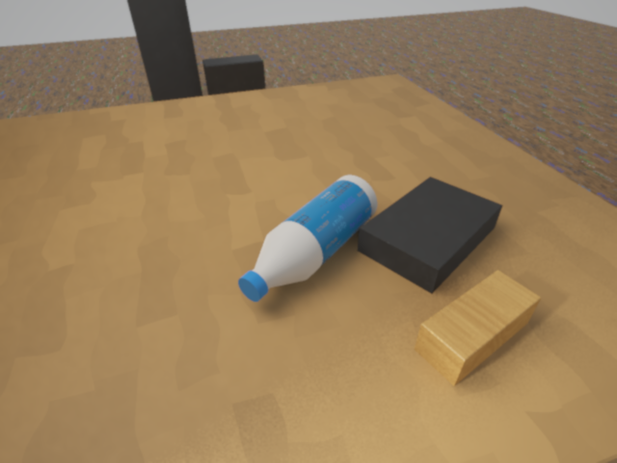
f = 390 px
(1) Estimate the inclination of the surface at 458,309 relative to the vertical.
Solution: About 90 degrees
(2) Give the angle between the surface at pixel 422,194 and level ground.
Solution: About 0 degrees
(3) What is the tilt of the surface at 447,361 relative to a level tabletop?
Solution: About 90 degrees
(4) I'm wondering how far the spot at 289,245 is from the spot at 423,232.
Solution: About 16.3 cm
